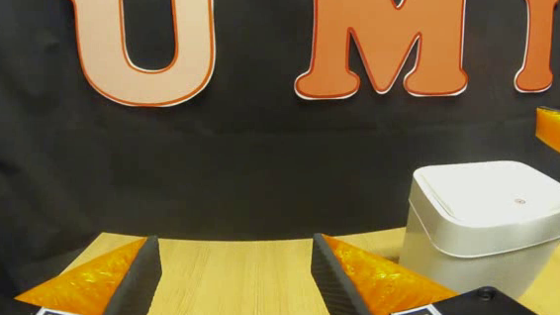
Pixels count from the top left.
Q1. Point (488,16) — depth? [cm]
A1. 47.7 cm

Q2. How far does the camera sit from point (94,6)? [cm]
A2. 41.7 cm

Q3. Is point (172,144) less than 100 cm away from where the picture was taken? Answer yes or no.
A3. yes

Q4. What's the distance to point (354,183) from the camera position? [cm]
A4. 61.3 cm

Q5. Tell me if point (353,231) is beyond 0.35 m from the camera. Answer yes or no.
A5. yes

